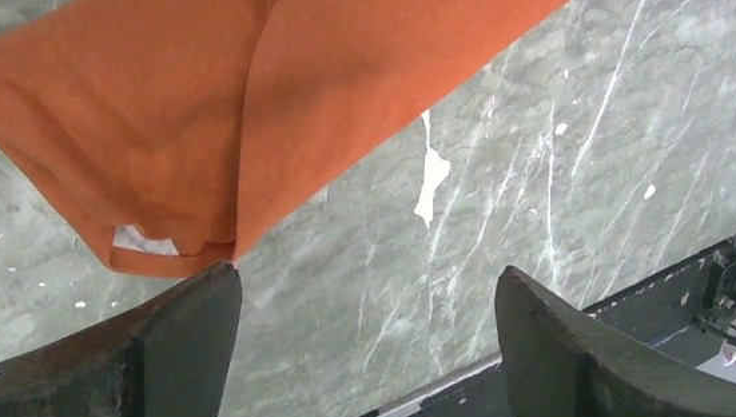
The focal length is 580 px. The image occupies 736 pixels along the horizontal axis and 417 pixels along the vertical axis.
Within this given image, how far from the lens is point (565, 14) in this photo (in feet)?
0.880

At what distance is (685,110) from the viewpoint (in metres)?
0.348

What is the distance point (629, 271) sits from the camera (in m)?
0.388

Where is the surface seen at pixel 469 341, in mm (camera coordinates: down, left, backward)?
(76, -59, -329)

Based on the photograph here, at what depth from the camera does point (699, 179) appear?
1.269 ft

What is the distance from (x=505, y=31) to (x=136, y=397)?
0.203 metres

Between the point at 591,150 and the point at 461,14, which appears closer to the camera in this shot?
the point at 461,14

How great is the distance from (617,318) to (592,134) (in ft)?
0.524

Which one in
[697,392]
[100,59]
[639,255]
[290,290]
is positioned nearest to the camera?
[697,392]

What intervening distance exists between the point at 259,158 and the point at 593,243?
236mm

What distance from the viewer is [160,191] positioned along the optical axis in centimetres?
20.2

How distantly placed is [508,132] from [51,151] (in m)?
0.196

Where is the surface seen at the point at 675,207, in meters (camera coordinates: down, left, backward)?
(0.000, -0.210, -0.385)

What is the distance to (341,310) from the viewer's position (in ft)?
0.893

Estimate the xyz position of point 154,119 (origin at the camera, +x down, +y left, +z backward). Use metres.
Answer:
(-0.029, 0.069, -0.188)

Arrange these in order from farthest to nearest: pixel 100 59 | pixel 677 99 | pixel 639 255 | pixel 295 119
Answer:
pixel 639 255 → pixel 677 99 → pixel 295 119 → pixel 100 59

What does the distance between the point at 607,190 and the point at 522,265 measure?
0.230 ft

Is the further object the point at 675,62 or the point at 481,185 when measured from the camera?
the point at 675,62

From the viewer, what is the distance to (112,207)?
0.192m

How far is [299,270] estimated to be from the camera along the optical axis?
25.1cm

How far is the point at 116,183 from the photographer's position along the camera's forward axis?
0.192 meters

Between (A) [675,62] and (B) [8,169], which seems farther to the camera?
(A) [675,62]

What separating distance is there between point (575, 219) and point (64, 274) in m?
0.263
